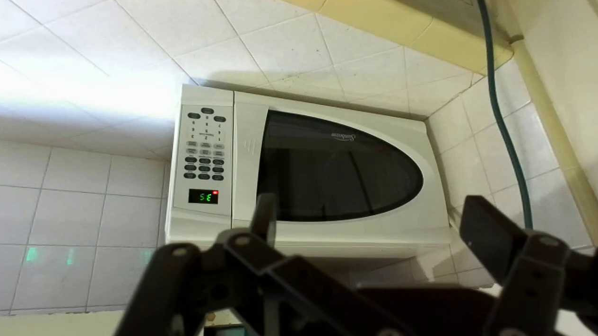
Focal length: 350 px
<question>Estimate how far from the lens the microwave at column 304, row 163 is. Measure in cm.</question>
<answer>Maybe 54.3 cm.</answer>
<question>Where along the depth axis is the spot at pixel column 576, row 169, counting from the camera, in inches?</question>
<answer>The camera is 17.9 in from the spot at pixel column 576, row 169.</answer>
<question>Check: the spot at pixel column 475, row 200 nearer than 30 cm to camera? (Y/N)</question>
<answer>Y.</answer>
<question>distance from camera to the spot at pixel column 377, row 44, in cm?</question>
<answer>The spot at pixel column 377, row 44 sits about 51.5 cm away.</answer>
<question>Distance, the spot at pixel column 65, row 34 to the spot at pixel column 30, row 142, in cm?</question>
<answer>I'd say 34.5 cm.</answer>
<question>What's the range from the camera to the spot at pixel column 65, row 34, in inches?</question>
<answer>The depth is 18.2 in.</answer>
